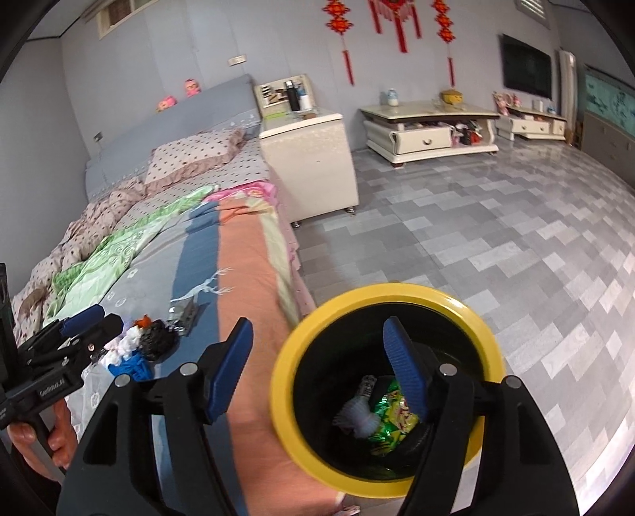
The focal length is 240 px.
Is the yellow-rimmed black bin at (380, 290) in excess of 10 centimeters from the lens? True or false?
True.
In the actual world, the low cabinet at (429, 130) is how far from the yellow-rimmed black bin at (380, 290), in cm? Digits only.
191.3
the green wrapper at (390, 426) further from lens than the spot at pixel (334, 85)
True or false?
False.
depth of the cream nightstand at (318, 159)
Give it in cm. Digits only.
122.1
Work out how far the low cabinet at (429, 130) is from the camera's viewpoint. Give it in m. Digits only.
1.661
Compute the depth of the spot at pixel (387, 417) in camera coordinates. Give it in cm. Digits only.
36.3
